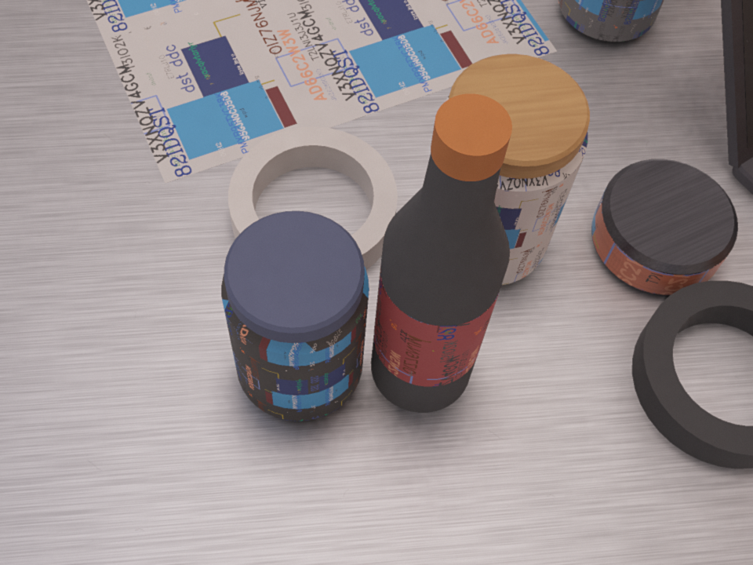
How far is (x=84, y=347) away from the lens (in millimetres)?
566

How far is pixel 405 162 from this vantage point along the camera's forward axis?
642 mm

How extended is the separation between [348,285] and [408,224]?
5.4cm

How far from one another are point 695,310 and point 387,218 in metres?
0.19

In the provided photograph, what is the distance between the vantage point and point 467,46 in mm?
693

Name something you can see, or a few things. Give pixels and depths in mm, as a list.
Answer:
- jar [296,313]: 453 mm

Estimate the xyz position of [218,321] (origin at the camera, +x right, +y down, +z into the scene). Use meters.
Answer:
(-0.096, 0.023, 0.579)

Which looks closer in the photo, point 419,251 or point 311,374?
point 419,251

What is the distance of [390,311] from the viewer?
0.47m

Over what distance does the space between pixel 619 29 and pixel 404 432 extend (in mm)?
338

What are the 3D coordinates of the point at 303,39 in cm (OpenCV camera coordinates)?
(-5.2, -17.5, 68.9)

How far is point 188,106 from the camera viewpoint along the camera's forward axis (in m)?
0.66

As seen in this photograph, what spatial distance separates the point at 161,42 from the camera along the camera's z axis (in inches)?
26.83

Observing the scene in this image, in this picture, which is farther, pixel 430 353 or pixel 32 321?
pixel 32 321

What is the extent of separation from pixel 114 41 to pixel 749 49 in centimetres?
42.8

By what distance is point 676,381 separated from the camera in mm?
548

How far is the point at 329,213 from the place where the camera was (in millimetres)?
620

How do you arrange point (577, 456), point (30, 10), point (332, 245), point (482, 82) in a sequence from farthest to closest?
point (30, 10) → point (577, 456) → point (482, 82) → point (332, 245)
